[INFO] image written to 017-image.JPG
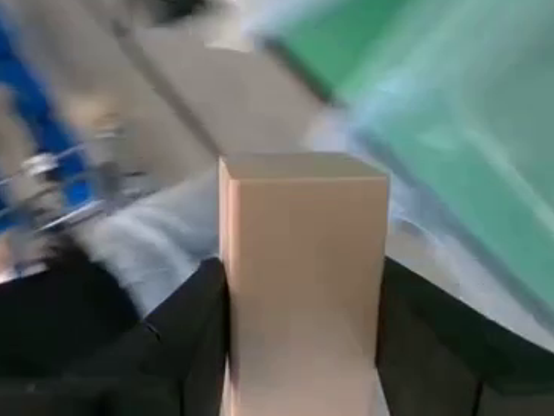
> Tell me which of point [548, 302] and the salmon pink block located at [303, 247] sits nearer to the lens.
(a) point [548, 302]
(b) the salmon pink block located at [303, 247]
b
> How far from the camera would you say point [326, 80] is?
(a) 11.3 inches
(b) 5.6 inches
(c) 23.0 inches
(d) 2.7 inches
a
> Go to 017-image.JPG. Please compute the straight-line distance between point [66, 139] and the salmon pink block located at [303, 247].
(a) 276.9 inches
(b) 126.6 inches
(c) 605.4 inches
b
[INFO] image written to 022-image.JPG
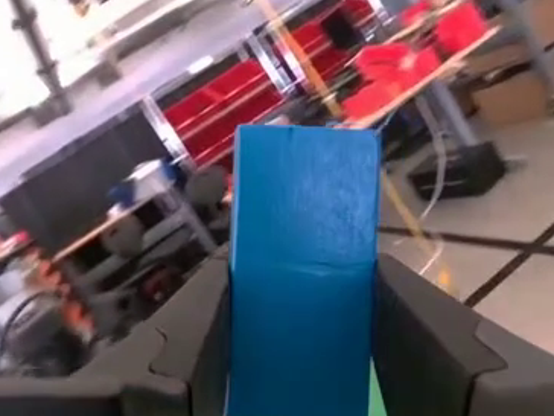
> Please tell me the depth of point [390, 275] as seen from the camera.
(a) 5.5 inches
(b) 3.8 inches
b
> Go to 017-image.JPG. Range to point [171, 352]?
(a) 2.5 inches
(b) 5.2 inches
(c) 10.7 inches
a
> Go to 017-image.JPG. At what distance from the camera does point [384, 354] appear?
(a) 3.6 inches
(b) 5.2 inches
a
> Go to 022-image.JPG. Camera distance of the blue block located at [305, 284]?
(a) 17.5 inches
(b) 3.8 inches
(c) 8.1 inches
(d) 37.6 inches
b
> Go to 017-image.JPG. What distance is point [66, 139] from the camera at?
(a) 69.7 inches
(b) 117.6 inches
b
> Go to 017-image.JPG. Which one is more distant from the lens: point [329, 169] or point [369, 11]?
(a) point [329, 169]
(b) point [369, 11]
b
